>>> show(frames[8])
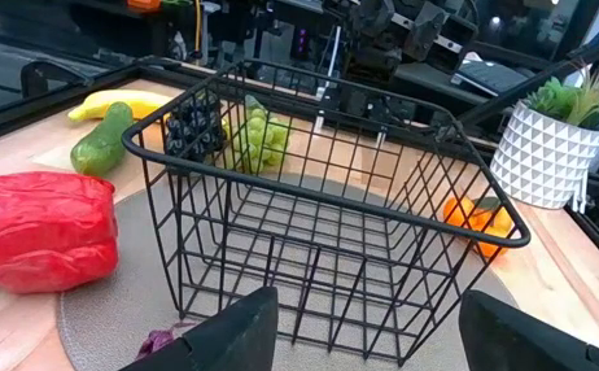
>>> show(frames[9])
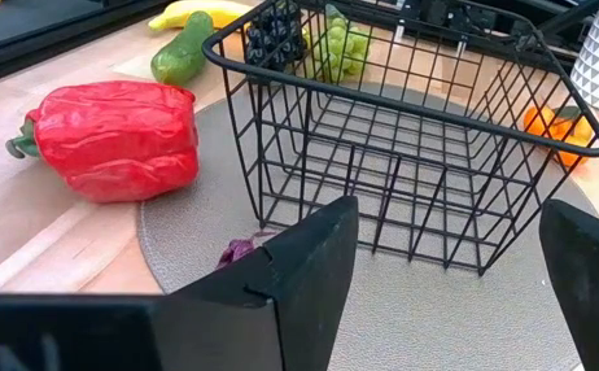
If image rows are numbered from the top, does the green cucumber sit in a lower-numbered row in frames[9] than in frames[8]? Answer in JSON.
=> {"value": "yes"}
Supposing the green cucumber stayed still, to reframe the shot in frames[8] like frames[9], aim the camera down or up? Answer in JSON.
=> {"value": "down"}
